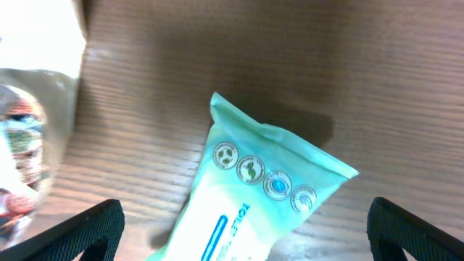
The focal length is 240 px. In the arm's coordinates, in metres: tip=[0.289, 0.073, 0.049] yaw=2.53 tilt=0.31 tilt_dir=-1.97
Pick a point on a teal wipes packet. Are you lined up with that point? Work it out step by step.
Teal wipes packet: at (254, 196)
Spot straight below the gripper: (234, 189)
Gap right in the picture ~ 0.010 m
Gap up in the picture ~ -0.003 m
Picture right, in the arm's axes = (cos(yaw), sin(yaw)) = (cos(2.53), sin(2.53)) = (-0.819, 0.574)
Picture up, in the arm's axes = (-sin(yaw), cos(yaw)) = (-0.574, -0.819)
Move = gap right * picture right + gap up * picture up = 0.010 * (-0.819, 0.574) + (-0.003) * (-0.574, -0.819) = (-0.006, 0.008) m
Target = tip + move = (0.289, 0.073) + (-0.006, 0.008) = (0.283, 0.081) m
Distance to move = sqrt((-0.006)**2 + 0.008**2) = 0.010 m
Lined up (within 0.02 m)? 0.010 < 0.02, so yes
